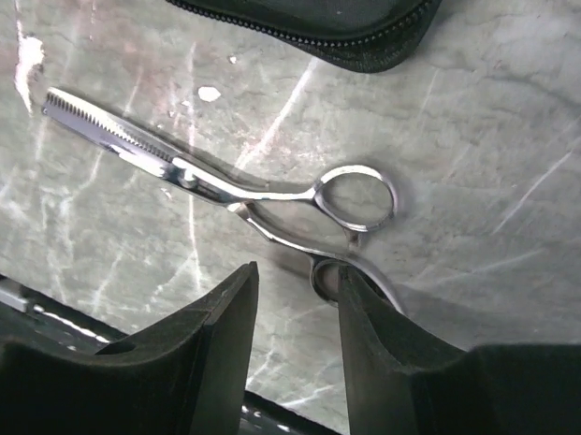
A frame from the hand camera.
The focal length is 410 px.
Question: lateral offset of the black case @ 358,33 from the gripper fingers, in mm? Answer in a sentence.
Answer: The off-center distance of the black case @ 358,33 from the gripper centerline is 18 mm right.

Question: Would moving the gripper 10 mm in its pointing direction leave it still before the black case @ 358,33? Write 1 for yes and 0 for no.
Answer: 1

